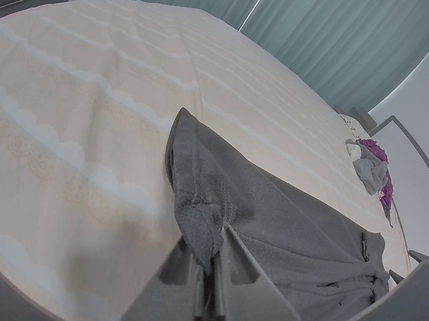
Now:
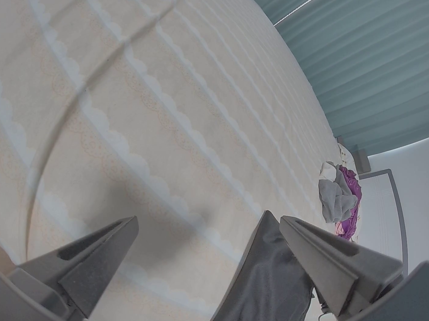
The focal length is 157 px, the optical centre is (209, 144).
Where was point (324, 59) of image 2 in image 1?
[296, 44]
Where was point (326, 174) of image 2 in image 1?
[354, 155]
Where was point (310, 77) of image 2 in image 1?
[289, 65]
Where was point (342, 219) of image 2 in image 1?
[382, 186]
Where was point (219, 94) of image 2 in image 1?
[279, 144]
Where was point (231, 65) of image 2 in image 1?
[264, 105]
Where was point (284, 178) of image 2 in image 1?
[340, 183]
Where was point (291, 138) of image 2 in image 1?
[325, 143]
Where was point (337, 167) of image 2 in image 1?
[358, 142]
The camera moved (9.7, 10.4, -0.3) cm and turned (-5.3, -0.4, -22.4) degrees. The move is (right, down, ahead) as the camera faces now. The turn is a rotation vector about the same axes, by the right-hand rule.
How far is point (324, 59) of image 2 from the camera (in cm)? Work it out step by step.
Same point in image 1: (296, 44)
Lens distortion: too large to triangulate
Depth ~ 108.2 cm
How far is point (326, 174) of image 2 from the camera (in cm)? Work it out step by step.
Same point in image 1: (354, 155)
Lens distortion: too large to triangulate
Depth ~ 49.6 cm
